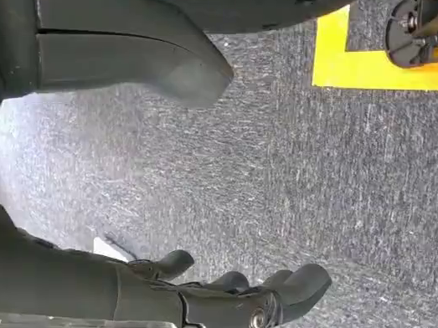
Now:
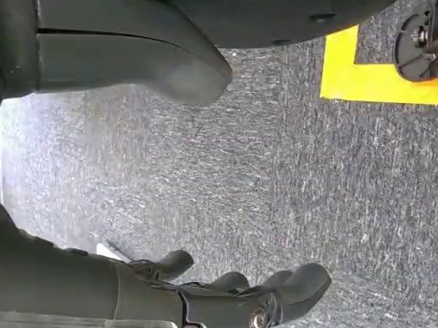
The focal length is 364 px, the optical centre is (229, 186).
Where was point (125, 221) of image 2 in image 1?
[121, 214]
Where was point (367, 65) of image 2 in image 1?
[358, 52]
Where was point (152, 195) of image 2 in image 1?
[147, 187]
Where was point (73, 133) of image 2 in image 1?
[66, 128]
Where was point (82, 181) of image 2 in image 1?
[77, 175]
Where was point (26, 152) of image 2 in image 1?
[20, 148]
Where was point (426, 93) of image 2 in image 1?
[417, 79]
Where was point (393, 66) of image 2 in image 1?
[383, 52]
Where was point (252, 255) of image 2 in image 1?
[248, 244]
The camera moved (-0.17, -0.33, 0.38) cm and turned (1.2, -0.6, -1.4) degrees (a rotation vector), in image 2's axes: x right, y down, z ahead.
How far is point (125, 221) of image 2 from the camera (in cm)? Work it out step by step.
In image 1: (121, 214)
Lens distortion: small
Without the rotation = (121, 214) rotated by (-1.2, 0.6, 1.4) degrees = (124, 219)
Parallax in y = 219 − 221 = -2 px, too small to triangulate
Depth ≈ 94.3 cm
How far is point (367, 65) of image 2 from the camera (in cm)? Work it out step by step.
In image 1: (358, 52)
Lens distortion: small
Without the rotation = (358, 52) rotated by (-1.2, 0.6, 1.4) degrees = (364, 63)
Parallax in x = 364 − 367 = -3 px, too small to triangulate
Depth ≈ 47.3 cm
